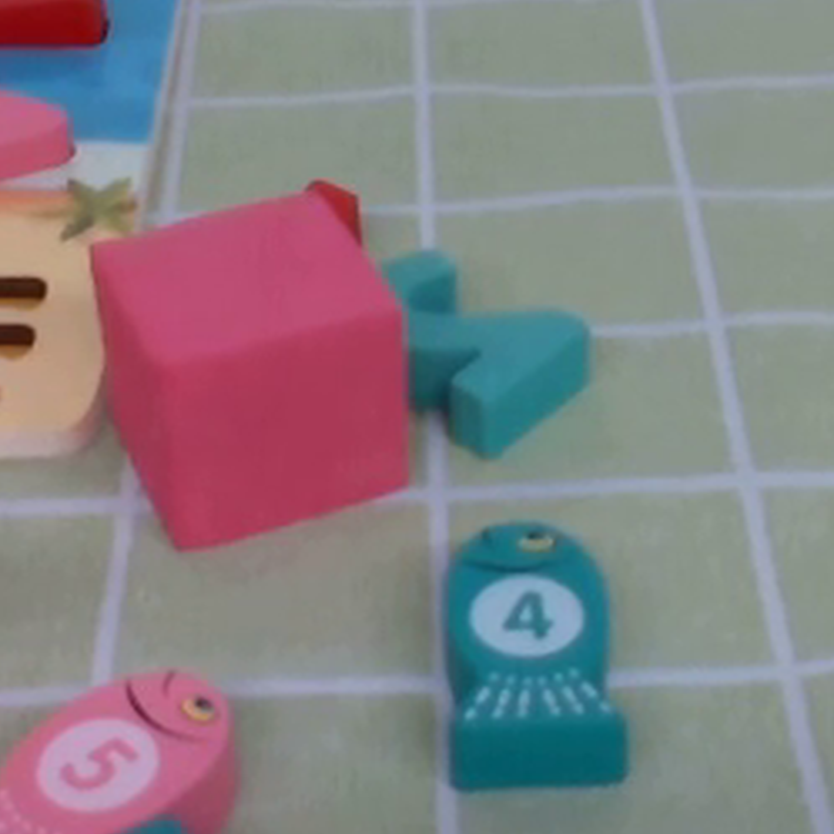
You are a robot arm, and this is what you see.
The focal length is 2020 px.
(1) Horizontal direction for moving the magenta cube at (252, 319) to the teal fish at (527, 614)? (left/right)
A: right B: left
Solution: A
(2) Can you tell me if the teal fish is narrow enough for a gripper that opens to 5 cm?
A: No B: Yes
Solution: B
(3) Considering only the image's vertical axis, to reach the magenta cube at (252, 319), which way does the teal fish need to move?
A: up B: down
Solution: A
